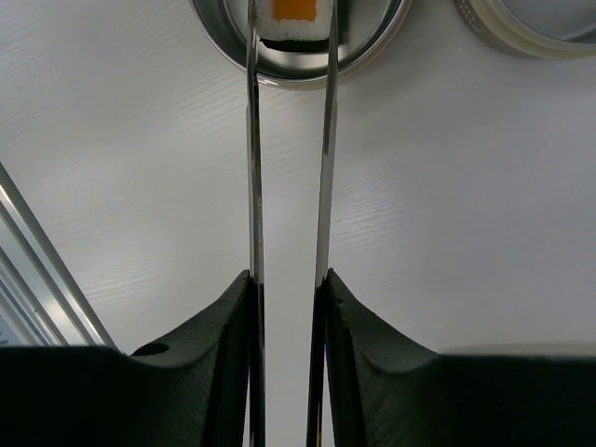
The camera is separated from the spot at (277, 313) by 12.1 inches.
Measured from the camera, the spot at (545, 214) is 9.5 inches away.
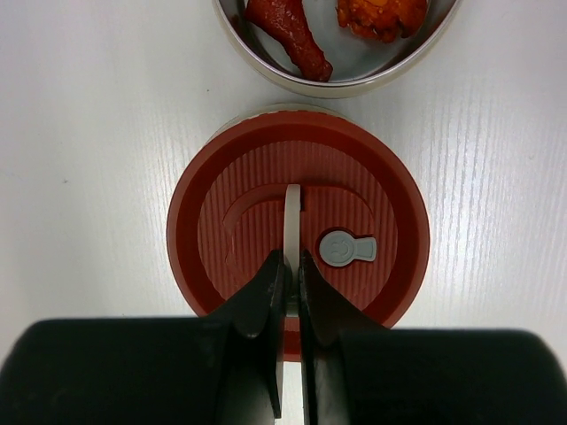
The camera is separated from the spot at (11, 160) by 9.3 inches.
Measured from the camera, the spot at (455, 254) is 8.7 inches away.
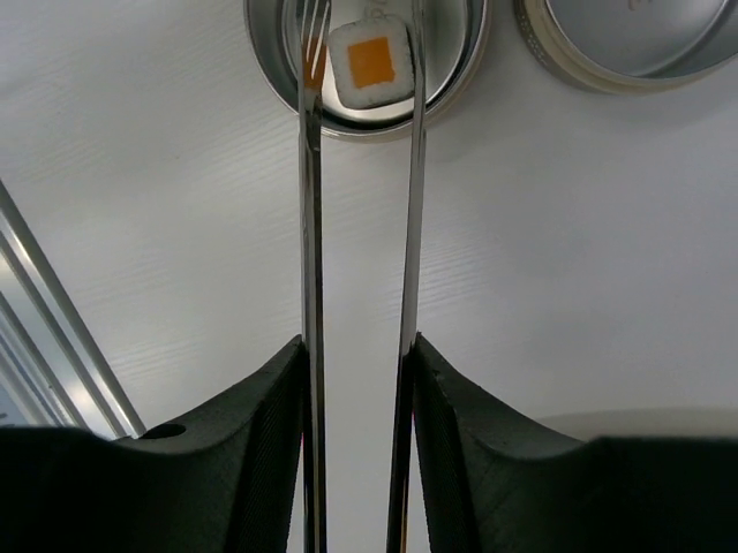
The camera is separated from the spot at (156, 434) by 2.8 inches.
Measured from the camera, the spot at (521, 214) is 10.7 inches away.
